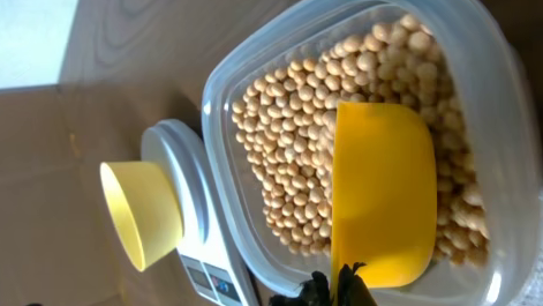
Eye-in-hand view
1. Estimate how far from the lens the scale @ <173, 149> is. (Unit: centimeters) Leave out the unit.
35.7
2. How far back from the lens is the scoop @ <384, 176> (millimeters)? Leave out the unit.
111
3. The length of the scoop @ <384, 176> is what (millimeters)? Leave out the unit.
58
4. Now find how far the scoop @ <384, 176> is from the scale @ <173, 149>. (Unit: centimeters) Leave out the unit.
29.5
